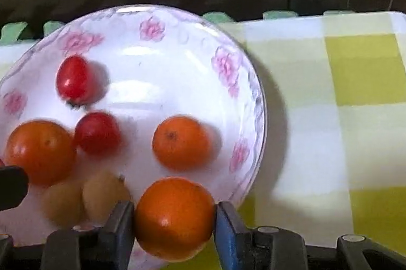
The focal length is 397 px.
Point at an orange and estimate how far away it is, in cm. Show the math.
Pixel: (175, 218)
Endpoints: (175, 177), (175, 261)
Span in the image = 261 - 177 = 84 px
True span: about 3.0 cm
Distance from the camera = focal length * true span / span in the image = 397 * 3.0 / 84 = 14.2 cm
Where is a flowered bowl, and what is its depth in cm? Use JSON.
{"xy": [224, 48], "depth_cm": 24.5}
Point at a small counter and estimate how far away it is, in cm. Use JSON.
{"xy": [369, 90], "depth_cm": 24.3}
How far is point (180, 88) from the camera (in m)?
0.263
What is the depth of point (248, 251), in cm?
10.0
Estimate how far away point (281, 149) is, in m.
0.239
